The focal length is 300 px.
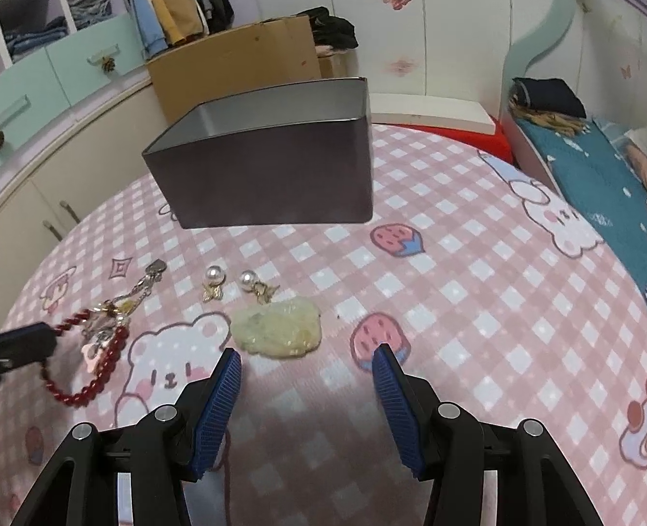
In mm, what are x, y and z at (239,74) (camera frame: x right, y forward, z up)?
(-214, 667, 514)

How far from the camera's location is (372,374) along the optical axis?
119 mm

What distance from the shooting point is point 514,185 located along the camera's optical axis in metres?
0.196

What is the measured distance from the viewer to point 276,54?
24.49 inches

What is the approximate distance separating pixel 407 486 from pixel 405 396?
0.146 ft

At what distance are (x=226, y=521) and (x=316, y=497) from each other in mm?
40

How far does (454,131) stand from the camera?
101.9cm

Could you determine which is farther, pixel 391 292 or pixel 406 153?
pixel 406 153

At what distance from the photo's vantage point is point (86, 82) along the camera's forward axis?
0.566 meters

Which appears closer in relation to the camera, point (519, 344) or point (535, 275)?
point (519, 344)

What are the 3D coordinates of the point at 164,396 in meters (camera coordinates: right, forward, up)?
(-0.079, 0.123, -0.066)

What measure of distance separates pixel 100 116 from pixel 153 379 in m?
0.856

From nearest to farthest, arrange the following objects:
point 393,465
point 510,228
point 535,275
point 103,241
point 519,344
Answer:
point 393,465
point 519,344
point 535,275
point 510,228
point 103,241

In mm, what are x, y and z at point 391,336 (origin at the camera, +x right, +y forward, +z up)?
(32, 133, -34)

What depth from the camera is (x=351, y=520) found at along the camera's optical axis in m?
0.081

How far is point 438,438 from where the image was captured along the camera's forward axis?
0.067 metres

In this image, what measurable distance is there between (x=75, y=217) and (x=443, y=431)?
0.861 meters

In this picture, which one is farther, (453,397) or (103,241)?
(103,241)

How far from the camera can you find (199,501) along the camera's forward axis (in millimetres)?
88

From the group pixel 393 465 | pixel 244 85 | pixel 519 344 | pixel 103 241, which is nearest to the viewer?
pixel 393 465

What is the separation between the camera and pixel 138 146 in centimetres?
75.6

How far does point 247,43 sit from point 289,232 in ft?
2.268

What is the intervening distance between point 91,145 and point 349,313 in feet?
2.800
